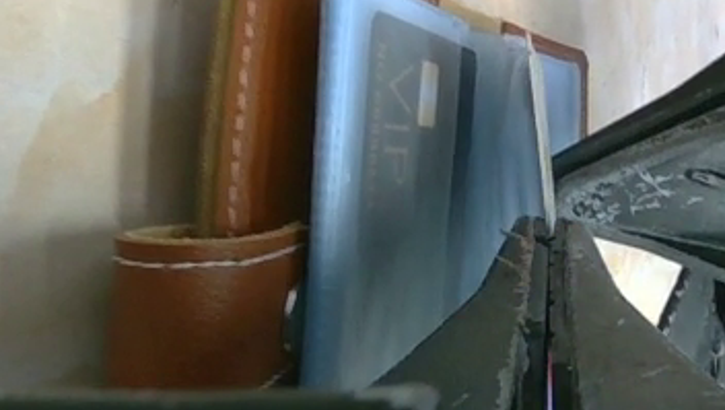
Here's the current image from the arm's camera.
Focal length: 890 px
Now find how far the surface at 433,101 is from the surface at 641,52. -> 7.5 in
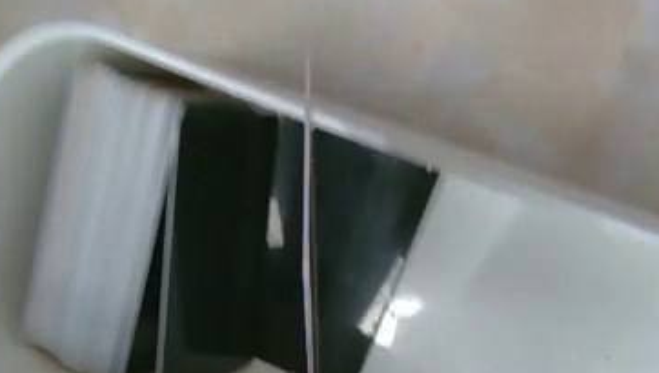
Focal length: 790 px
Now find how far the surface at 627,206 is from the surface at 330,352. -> 4.2 in
